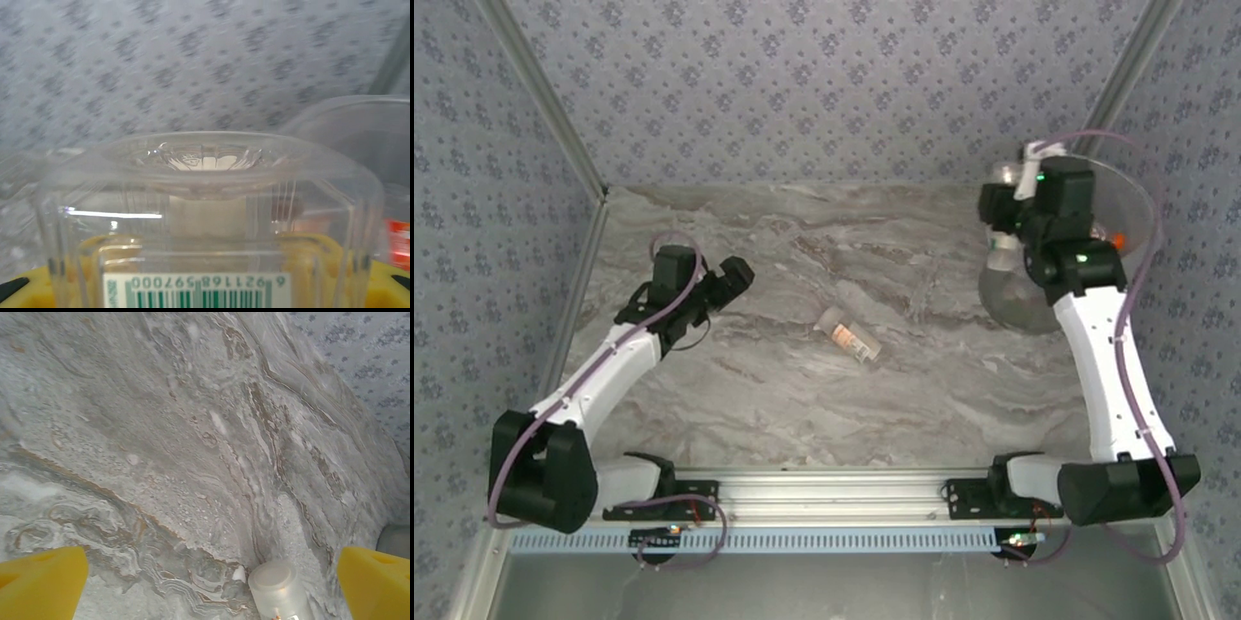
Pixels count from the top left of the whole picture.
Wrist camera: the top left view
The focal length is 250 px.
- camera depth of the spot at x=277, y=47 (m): 0.45
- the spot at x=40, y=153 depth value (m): 0.62
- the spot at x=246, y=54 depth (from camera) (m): 0.46
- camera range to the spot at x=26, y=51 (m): 0.45
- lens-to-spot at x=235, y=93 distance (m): 0.52
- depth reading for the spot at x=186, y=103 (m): 0.54
